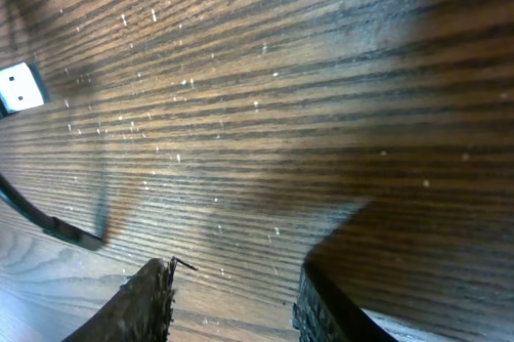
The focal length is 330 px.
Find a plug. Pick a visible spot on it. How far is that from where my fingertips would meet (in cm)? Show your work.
Where the fingertips would meet: at (239, 278), depth ≈ 9.5 cm
Plug: at (15, 85), depth ≈ 12.4 cm
Forward = object depth - fingertip depth = 12.4 - 9.5 = 2.9 cm
Right of the fingertips ≈ -8.4 cm
Down from the fingertips ≈ -6.2 cm
Total distance = √(forward² + right² + down²) = √(2.9² + (-8.4)² + (-6.2)²) = 10.8 cm
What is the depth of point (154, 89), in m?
0.103
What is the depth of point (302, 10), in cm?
6.9
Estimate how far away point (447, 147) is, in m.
0.064
